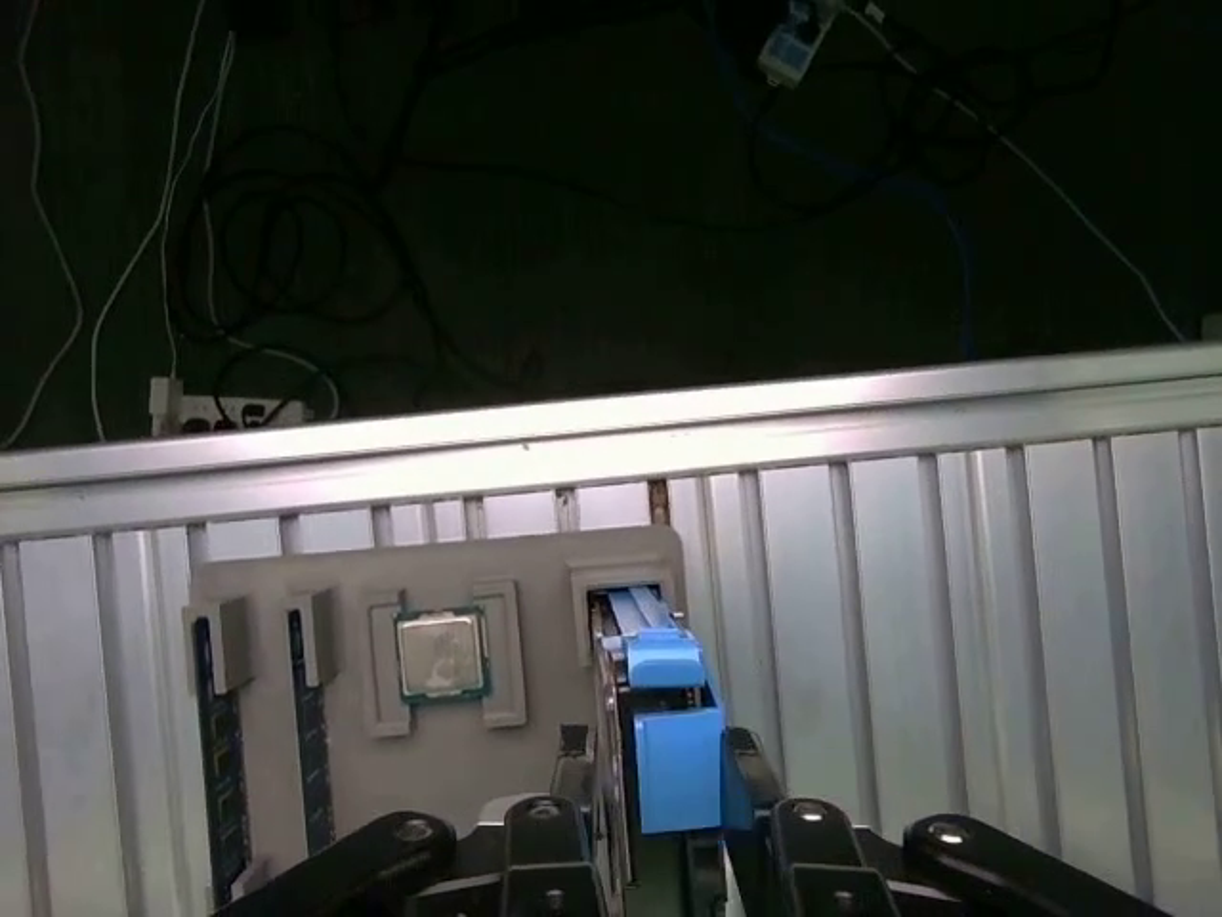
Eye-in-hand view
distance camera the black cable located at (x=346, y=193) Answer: 45.4 inches
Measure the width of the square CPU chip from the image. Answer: 1.4 inches
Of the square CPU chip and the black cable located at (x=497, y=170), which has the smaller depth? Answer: the square CPU chip
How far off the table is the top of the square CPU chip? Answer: 0.8 inches
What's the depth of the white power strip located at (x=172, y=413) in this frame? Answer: 44.5 inches
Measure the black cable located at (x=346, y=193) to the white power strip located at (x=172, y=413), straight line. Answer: 16.7 inches
